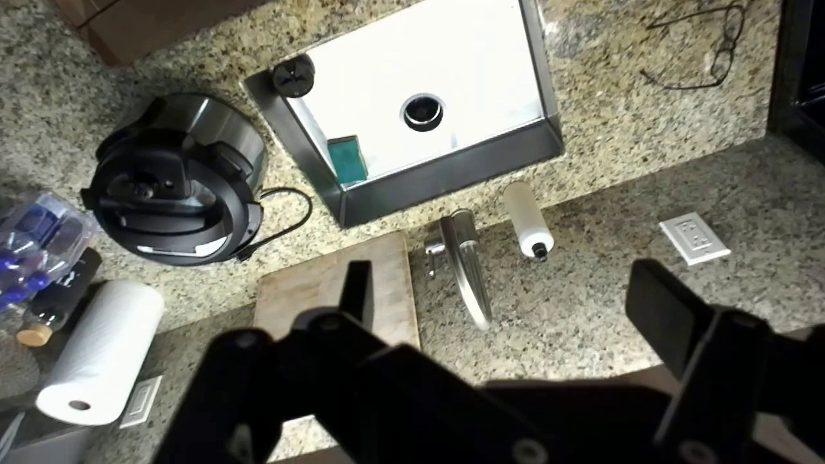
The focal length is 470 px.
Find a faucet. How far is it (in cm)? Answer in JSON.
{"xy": [454, 243], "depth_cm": 75.3}
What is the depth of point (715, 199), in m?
0.913
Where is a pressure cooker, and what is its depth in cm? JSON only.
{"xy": [170, 194], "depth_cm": 67.1}
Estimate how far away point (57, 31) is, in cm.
75.6
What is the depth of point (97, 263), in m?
1.052
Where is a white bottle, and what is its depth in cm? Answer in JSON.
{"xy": [537, 242], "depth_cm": 89.6}
